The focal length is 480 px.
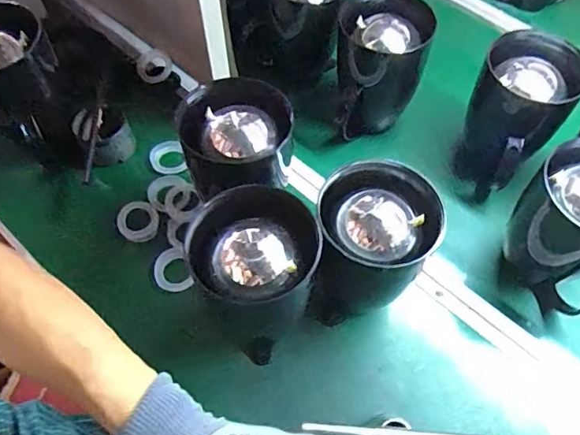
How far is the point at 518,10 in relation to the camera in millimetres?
999

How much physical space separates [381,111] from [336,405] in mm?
426

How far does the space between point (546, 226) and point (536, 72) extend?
0.712ft

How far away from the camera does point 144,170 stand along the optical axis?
2.504 feet

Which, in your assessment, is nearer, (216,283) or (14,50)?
(216,283)

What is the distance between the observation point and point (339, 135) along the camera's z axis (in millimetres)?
751

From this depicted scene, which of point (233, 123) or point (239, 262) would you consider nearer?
point (239, 262)

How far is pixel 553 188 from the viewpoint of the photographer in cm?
53.4

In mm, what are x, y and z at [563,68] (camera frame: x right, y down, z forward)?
(343, -188, 597)

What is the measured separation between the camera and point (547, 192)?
0.53 m

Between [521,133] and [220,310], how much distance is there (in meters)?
0.45

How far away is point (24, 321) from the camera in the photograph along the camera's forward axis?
0.36 m

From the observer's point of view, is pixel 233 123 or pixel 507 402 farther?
pixel 507 402

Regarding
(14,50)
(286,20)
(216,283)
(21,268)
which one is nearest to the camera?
(21,268)

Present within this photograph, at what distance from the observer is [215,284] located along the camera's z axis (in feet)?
1.57

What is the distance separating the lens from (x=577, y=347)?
0.62m

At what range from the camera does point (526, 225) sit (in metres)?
0.58

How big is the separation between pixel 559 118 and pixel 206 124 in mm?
441

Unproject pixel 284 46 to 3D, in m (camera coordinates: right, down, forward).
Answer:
(-0.009, -0.282, 0.811)

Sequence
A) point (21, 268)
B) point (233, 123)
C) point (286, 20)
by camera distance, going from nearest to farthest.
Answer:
point (21, 268)
point (233, 123)
point (286, 20)

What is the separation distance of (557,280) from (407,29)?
389 mm

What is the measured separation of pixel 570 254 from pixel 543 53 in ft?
0.85

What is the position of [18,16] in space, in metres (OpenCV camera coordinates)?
(-0.341, -0.252, 0.633)
